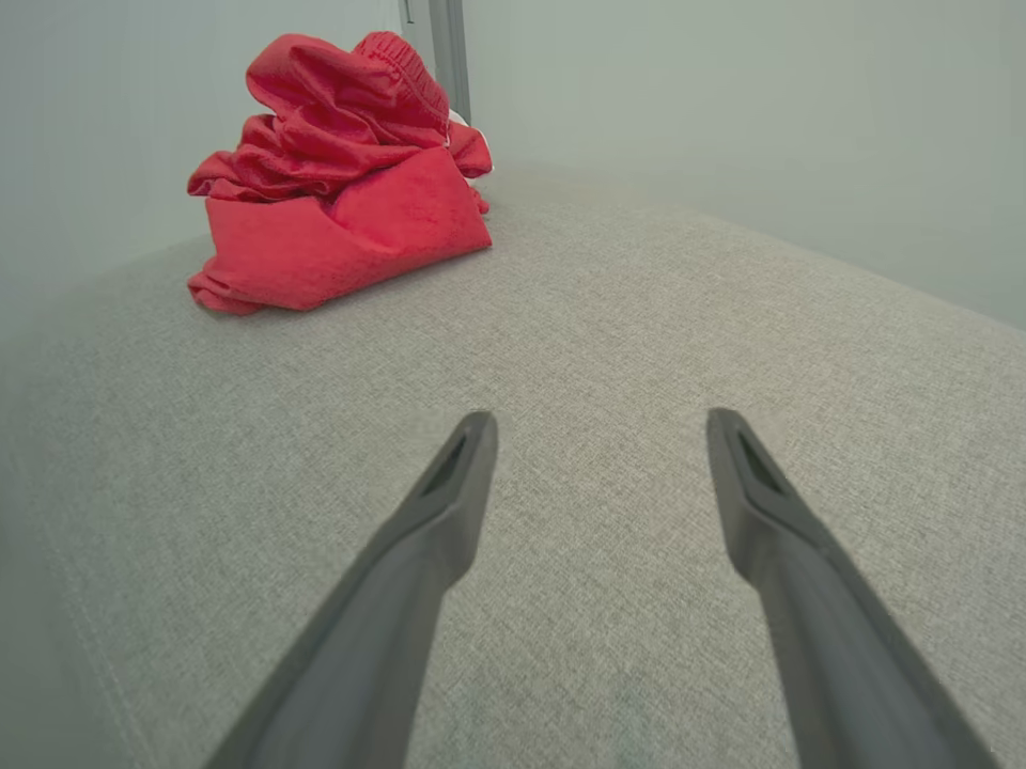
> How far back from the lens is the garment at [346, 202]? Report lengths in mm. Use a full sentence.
The camera sees the garment at [346, 202] at a depth of 319 mm.
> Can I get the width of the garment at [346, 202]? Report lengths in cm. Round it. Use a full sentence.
Width-wise, the garment at [346, 202] comes in at 19 cm.
